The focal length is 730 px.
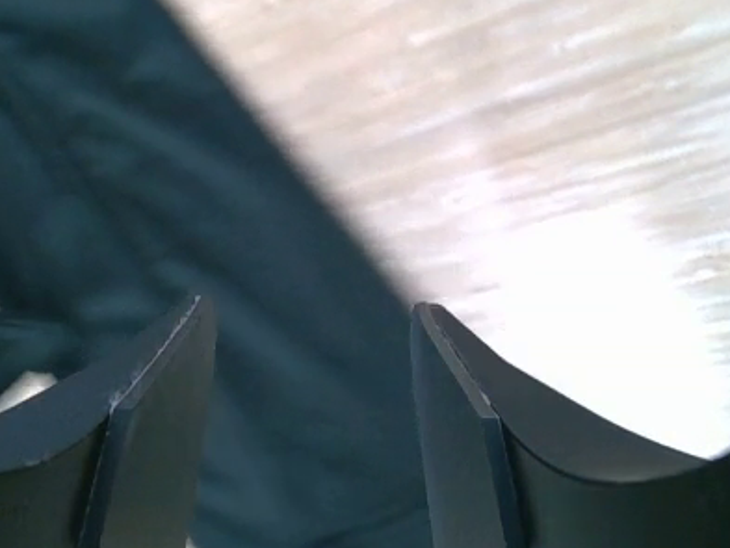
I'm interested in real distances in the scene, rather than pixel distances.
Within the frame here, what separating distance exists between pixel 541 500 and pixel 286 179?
286 mm

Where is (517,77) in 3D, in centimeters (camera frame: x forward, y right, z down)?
(28.8, 6.0, -7.8)

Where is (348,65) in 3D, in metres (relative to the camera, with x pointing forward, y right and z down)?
(0.313, -0.007, -0.091)

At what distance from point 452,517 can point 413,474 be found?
25.0cm

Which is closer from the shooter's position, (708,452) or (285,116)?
(708,452)

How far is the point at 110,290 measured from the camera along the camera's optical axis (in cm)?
38.2

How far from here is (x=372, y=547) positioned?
36.7 centimetres

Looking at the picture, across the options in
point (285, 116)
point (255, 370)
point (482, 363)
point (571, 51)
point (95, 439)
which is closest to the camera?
point (95, 439)

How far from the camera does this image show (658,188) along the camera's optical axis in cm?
27.9

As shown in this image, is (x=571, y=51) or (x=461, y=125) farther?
(x=461, y=125)

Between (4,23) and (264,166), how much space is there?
0.571 ft

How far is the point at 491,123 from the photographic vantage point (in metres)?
0.296

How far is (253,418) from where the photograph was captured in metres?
0.367

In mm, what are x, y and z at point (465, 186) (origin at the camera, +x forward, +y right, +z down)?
(307, 42, -37)

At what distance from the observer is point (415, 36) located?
0.299 m

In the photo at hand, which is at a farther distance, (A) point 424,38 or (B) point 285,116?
(B) point 285,116

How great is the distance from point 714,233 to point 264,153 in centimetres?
19.2

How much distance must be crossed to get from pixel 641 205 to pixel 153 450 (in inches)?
9.21

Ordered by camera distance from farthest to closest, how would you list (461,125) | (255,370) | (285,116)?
(255,370), (285,116), (461,125)

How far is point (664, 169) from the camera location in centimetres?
27.6

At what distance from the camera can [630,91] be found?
27.4 centimetres

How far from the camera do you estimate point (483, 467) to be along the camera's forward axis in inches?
3.35

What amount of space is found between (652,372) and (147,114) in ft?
0.849
